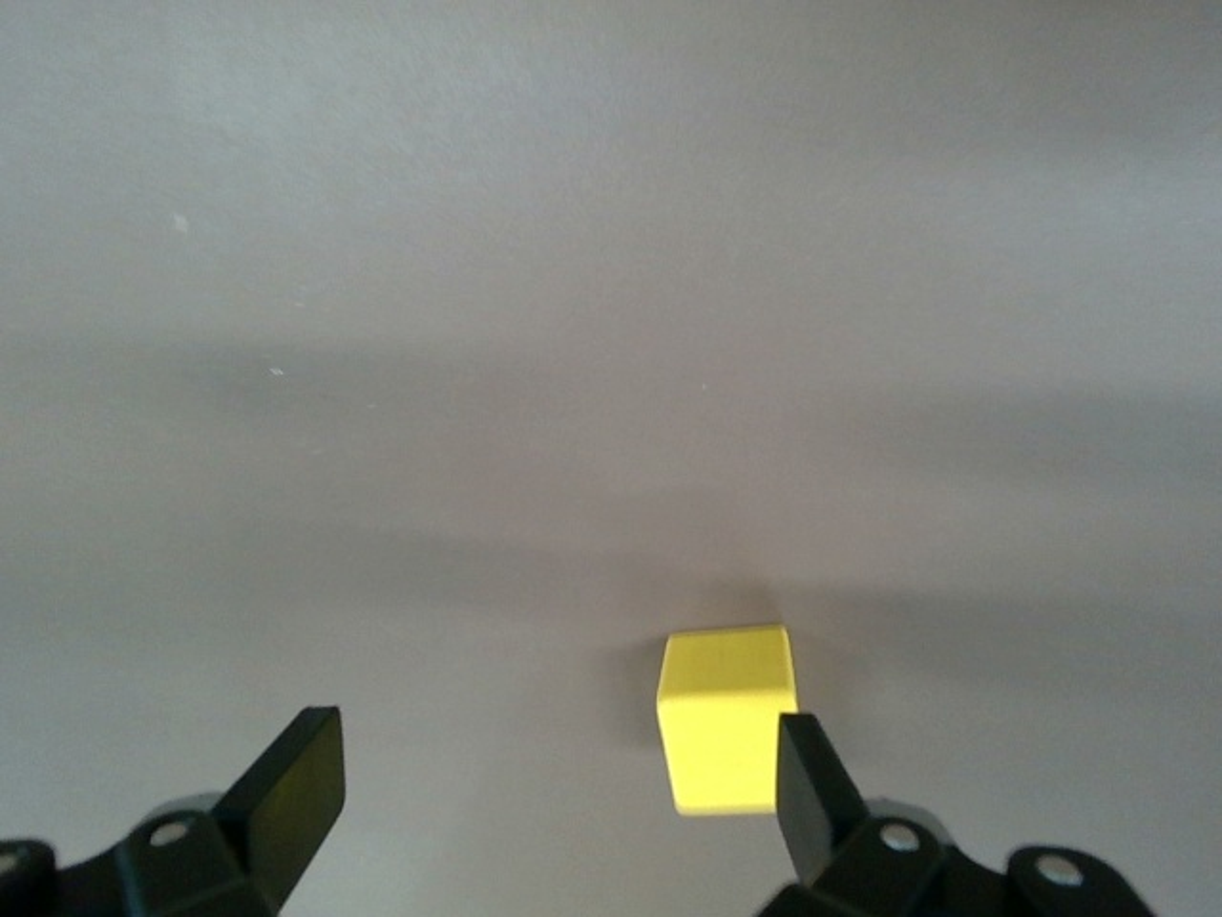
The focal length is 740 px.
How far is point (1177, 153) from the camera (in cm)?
23.2
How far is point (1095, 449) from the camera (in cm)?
26.1
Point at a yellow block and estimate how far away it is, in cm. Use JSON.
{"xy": [728, 688], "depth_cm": 26.8}
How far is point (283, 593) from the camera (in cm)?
33.4
